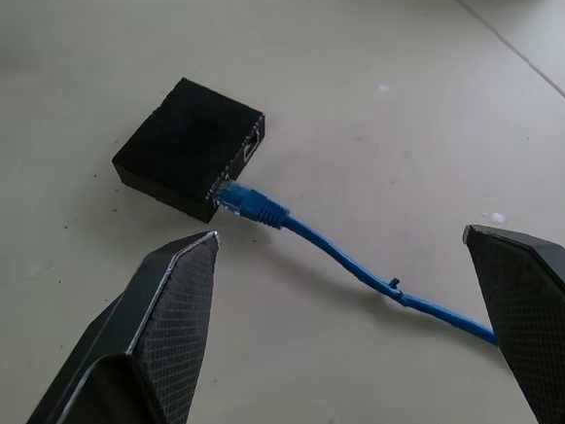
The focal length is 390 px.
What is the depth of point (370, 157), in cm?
21.1
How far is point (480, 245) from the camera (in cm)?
9.5
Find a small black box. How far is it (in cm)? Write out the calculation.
Position in the image: (199, 138)
Edge pixels: (155, 198), (222, 96)
Size in the image = sqrt((222 - 155)**2 + (198 - 96)**2) = 122 px
True size ~ 6.0 cm
Distance = focal length * true size / size in the image = 390 * 6.0 / 122 = 19.2 cm
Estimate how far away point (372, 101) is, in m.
0.23
